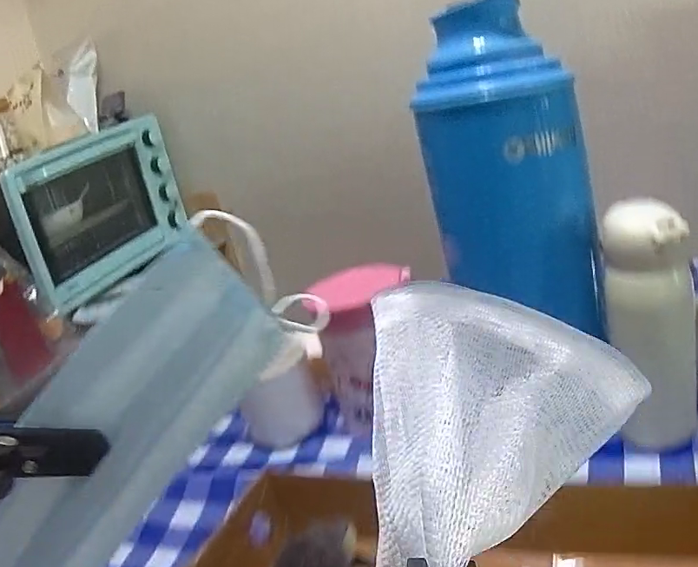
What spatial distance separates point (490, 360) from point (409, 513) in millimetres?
41

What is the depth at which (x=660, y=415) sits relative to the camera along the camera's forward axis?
442 millimetres

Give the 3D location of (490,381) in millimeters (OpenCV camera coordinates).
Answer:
(33, 23, 148)

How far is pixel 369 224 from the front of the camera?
1.335 m

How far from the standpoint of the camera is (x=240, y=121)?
1.345 m

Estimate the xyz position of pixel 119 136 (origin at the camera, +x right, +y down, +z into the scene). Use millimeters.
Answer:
(-474, -317, 1266)

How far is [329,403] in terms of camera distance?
2.177 ft

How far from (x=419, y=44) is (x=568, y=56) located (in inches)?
10.61

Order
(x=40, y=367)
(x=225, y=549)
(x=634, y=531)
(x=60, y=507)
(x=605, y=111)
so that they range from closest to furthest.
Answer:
1. (x=60, y=507)
2. (x=634, y=531)
3. (x=225, y=549)
4. (x=40, y=367)
5. (x=605, y=111)

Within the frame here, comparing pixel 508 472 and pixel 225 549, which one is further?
pixel 225 549

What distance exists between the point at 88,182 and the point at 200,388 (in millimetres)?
1091

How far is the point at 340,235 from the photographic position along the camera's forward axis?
136.8 cm

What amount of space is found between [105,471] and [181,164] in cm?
127.0

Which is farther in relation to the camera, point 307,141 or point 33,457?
point 307,141

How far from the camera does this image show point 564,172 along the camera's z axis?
0.443m

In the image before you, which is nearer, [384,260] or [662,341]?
[662,341]

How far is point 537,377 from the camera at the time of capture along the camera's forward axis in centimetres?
14.7

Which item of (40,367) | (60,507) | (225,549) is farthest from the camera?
(40,367)

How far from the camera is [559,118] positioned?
43.4cm

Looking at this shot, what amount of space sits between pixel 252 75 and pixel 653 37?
771 millimetres

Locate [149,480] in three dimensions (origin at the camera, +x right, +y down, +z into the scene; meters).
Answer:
(-0.087, 0.080, 0.258)

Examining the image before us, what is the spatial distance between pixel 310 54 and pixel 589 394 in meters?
1.202

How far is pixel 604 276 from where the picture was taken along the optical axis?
445 mm
